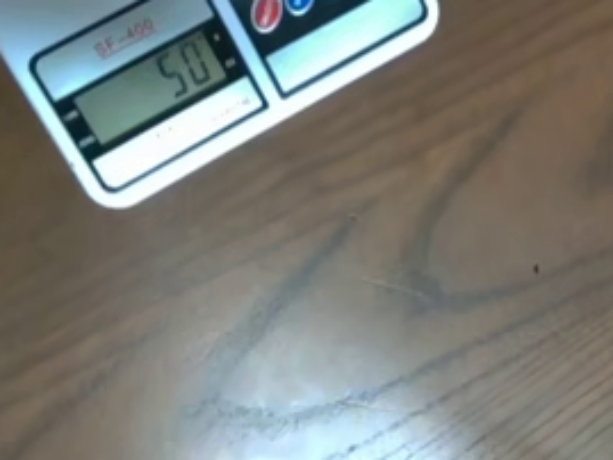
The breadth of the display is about 2.0 cm.
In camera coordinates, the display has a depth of 26.9 cm.
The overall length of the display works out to 5.1 cm.
